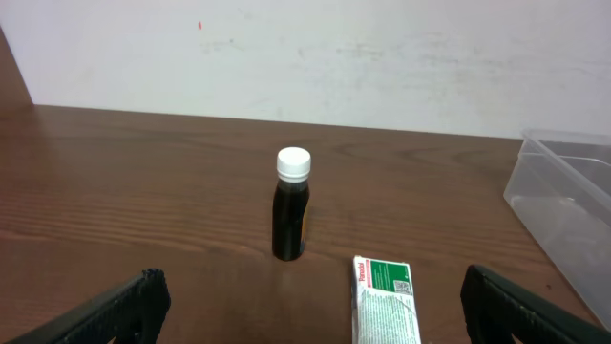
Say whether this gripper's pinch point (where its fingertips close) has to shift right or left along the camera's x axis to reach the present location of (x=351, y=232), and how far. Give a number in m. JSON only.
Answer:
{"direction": "right", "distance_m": 0.052}

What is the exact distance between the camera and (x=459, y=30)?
1.711 ft

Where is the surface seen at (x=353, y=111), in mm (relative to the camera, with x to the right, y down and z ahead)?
(89, -120, 607)

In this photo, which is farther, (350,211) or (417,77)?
(417,77)

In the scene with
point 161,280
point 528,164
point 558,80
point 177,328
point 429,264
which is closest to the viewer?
point 161,280

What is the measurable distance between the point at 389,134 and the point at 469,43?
204 millimetres

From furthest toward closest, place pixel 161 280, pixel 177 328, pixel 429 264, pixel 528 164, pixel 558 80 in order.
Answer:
pixel 558 80
pixel 528 164
pixel 429 264
pixel 177 328
pixel 161 280

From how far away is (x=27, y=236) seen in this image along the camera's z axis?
1.072 feet

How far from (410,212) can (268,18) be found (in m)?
0.391

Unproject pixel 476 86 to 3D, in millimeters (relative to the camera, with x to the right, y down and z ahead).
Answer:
(312, -160, 570)

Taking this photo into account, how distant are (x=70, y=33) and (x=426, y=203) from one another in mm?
672

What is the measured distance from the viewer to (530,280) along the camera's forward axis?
31.5cm

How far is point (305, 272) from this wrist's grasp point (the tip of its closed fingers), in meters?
0.222

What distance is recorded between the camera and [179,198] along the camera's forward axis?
1.304 feet

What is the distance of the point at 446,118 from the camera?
0.606 m

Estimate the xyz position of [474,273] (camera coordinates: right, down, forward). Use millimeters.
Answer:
(48, 29, 89)

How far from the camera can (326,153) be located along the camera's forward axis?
0.524 m

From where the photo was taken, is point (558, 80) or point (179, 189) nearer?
point (179, 189)

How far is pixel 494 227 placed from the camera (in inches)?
15.10

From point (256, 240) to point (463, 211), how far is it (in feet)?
0.893

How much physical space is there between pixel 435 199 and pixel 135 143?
1.584ft

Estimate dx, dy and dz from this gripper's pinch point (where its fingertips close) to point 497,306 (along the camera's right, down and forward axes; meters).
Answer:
(0.049, 0.000, -0.018)

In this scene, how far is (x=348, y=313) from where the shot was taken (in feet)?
0.892

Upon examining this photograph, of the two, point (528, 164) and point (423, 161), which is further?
point (423, 161)

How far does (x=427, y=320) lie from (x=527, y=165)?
9.97 inches

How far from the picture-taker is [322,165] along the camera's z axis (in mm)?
489

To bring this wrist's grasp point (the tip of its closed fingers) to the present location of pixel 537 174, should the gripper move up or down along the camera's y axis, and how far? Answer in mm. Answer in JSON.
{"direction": "up", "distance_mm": 32}
